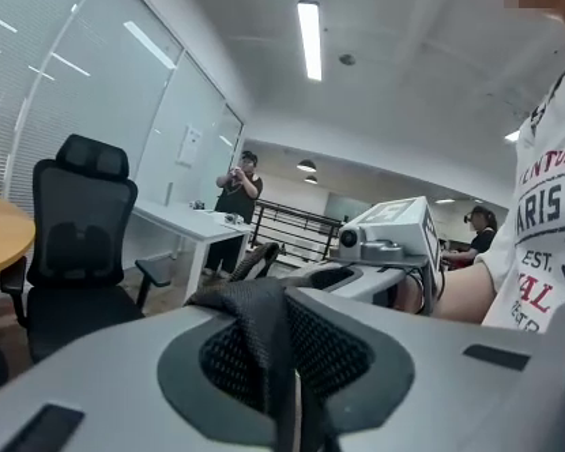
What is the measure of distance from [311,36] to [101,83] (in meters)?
1.956

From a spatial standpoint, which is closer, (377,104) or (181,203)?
(181,203)

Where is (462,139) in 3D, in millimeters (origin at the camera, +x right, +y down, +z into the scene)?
(3312, -1446, 2832)

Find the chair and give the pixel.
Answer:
[83,252]

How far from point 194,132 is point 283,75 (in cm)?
210.3

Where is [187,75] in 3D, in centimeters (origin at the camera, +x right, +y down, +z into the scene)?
(-104.0, -158.8, 171.9)

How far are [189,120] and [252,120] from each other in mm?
1724

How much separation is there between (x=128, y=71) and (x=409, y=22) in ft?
10.061

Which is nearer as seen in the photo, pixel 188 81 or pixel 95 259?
pixel 95 259

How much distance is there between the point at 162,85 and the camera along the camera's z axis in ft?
4.903

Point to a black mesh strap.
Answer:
[283,351]

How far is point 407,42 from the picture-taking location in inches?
72.04

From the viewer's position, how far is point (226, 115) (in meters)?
2.861

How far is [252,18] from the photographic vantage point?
1.892 m

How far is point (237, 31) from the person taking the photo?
2.084 m

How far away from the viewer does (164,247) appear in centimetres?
237.9

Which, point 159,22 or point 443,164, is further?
point 443,164

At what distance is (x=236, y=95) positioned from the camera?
281.6 centimetres

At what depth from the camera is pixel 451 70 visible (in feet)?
6.443
